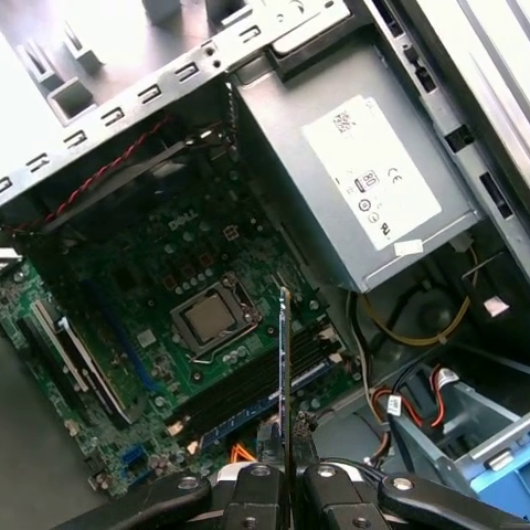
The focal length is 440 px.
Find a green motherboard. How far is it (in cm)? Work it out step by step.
Location: (144, 326)
Opposite edges: (47, 396), (293, 257)
Size in pixels = √((293 - 47)² + (396 - 257)²) = 283 px
Physical size ≈ 24.4 cm
Depth = focal length · physical size / size in pixels = 440 · 24.4 / 283 = 37.9 cm
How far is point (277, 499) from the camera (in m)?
0.103
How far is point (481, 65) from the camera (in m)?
0.394
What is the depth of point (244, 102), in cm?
23.7
